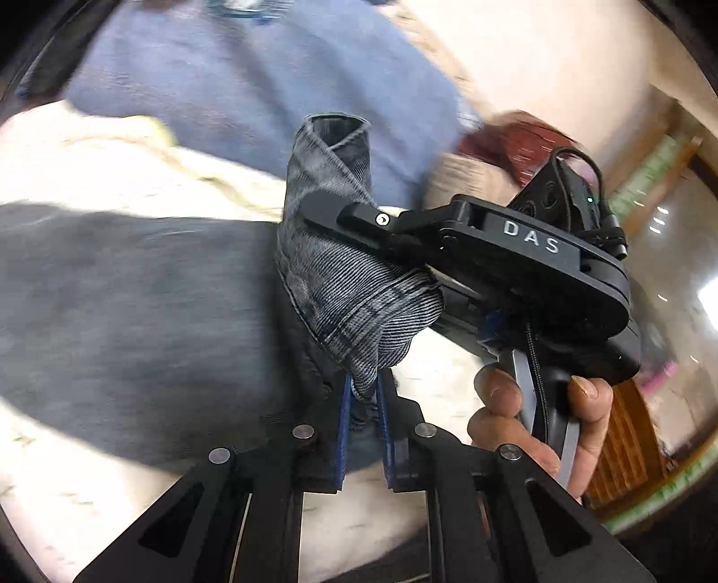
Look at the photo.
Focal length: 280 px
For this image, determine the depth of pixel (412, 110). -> 17.5 in.
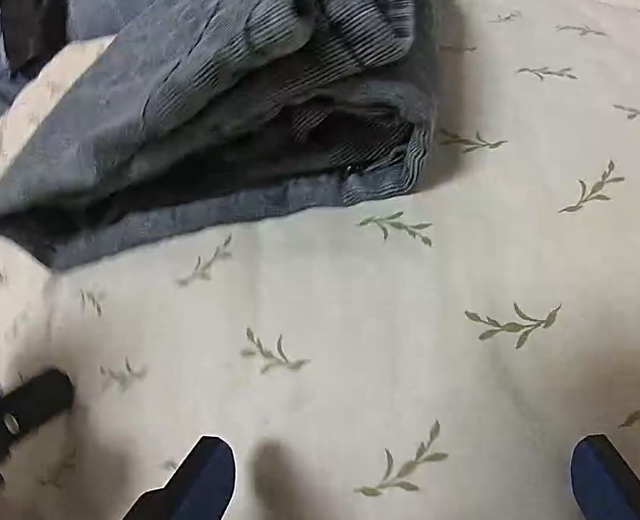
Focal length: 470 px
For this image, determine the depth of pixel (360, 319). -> 5.5 in.
